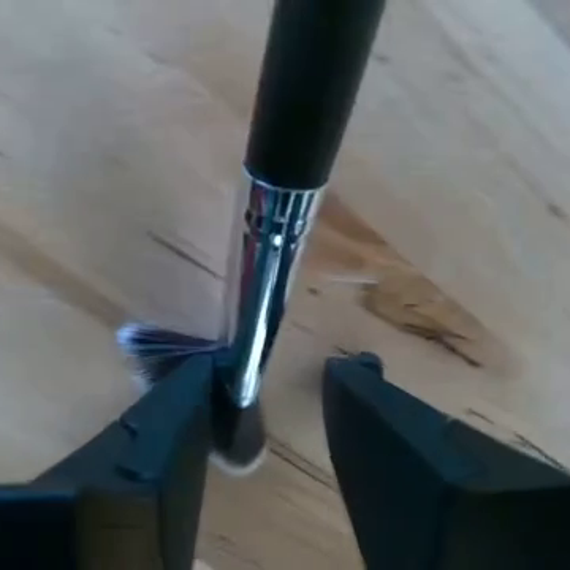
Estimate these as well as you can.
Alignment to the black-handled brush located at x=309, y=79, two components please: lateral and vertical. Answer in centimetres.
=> right 0.0 cm, up 5.7 cm
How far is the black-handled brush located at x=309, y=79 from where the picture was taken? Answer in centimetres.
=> 6.5 cm
